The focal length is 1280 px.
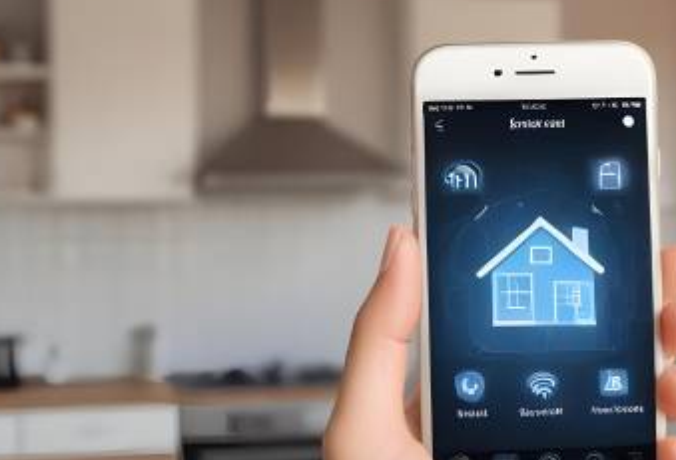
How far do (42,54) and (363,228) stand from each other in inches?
51.3

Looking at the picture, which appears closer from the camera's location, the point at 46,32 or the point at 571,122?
the point at 571,122

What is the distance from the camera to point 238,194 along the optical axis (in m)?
4.64

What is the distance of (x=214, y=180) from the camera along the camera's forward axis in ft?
14.4

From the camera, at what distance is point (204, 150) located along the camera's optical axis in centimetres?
471

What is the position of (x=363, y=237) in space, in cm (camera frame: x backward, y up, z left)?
(-478, -3, -10)

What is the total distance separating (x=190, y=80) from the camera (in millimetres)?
4434

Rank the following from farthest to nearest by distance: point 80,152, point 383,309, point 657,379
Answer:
point 80,152, point 657,379, point 383,309

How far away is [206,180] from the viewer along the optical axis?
4.41 metres

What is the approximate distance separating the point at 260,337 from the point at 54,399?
1.01 m

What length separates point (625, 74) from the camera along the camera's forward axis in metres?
0.95

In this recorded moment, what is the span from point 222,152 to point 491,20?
107 centimetres

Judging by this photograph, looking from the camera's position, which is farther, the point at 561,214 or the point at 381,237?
the point at 381,237

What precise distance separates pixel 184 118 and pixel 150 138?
0.45 feet

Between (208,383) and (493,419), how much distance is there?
3.63m

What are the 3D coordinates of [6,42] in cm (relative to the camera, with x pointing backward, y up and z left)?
(-455, 65, 115)

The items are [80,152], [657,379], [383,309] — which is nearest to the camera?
[383,309]

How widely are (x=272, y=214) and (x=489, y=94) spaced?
380 centimetres

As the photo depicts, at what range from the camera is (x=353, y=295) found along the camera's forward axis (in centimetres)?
482

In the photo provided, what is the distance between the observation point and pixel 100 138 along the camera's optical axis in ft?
14.3

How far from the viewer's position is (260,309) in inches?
185

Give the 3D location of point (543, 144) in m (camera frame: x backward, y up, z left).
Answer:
(-0.93, 0.06, -0.15)
